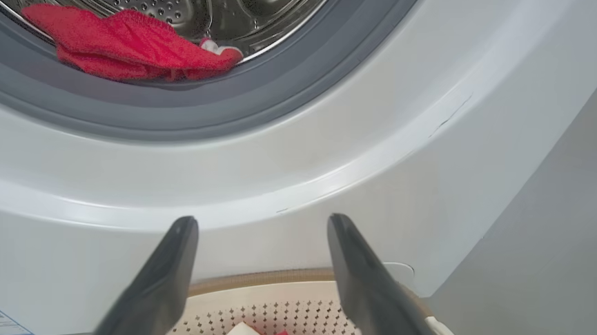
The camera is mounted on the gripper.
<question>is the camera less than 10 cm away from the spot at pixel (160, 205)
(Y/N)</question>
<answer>N</answer>
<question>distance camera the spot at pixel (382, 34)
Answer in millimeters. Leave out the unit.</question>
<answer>219</answer>
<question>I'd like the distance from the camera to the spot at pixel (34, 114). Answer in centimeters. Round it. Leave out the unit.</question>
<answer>21</answer>
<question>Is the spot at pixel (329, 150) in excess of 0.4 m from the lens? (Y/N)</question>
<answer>N</answer>
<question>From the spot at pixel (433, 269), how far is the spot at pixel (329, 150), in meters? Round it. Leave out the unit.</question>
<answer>0.24</answer>
